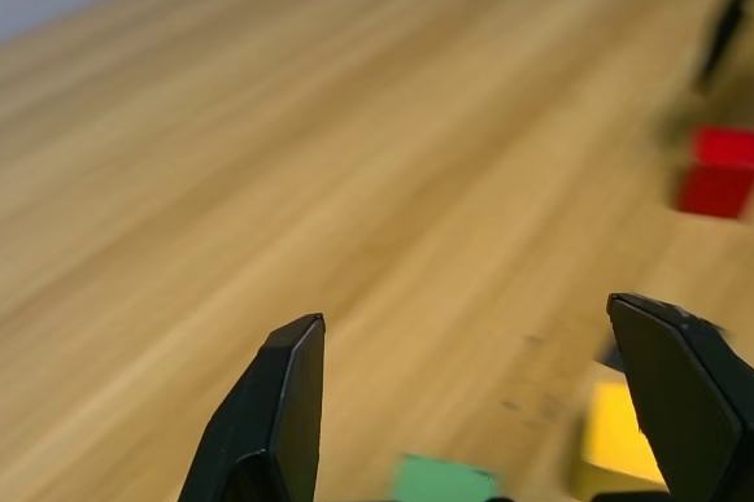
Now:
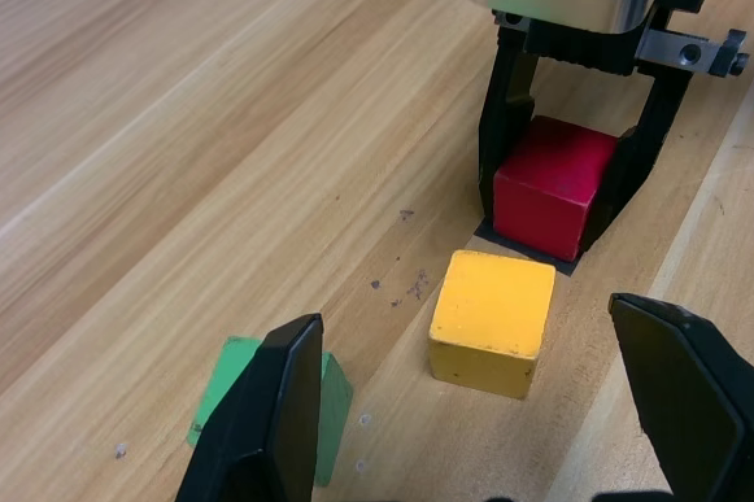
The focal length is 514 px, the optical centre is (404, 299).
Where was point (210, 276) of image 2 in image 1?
[356, 391]
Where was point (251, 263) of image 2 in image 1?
[391, 381]
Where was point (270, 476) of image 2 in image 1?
on the gripper
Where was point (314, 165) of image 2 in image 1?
[440, 292]
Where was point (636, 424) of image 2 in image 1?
out of view
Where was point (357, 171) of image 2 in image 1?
[480, 299]
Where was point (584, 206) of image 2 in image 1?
hidden
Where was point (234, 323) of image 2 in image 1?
[381, 436]
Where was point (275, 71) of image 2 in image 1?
[398, 207]
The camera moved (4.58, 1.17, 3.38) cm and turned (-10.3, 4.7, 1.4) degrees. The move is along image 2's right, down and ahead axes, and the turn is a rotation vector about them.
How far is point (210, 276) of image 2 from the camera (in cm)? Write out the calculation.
Same point in image 1: (356, 391)
Lens distortion: small
Corrected for the turn = (356, 391) rotated by (10.3, -4.7, -1.4) degrees = (315, 300)
Disparity in x = 315 − 210 = 105 px
Pixels from centre = 315 − 404 = -89 px
Depth = (focal length × move right − pixels from centre × move ahead) ÷ disparity = (514 × 4.58 − (-89) × 3.38) ÷ 105 = (2354.12 − (-300.82)) ÷ 105 = 2654.94 ÷ 105 = 25.3 cm
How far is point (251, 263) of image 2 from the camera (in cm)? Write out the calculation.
Same point in image 1: (391, 381)
Lens distortion: small
Corrected for the turn = (391, 381) rotated by (10.3, -4.7, -1.4) degrees = (350, 289)
Disparity in x = 350 − 251 = 99 px
Pixels from centre = 350 − 404 = -54 px
Depth = (focal length × move right − pixels from centre × move ahead) ÷ disparity = (514 × 4.58 − (-54) × 3.38) ÷ 99 = (2354.12 − (-182.52)) ÷ 99 = 2536.64 ÷ 99 = 25.6 cm
